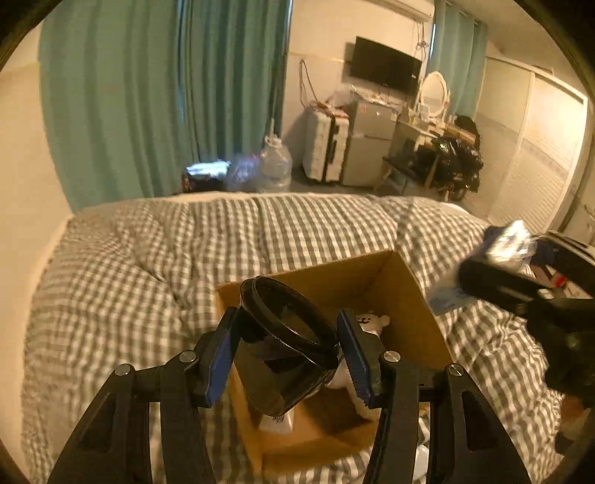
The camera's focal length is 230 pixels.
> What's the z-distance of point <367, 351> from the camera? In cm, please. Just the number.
8.1
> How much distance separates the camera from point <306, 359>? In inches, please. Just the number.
3.5
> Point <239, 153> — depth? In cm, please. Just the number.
203.8
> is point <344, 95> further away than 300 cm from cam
No
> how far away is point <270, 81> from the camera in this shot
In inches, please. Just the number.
63.6
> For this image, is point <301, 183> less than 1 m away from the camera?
No
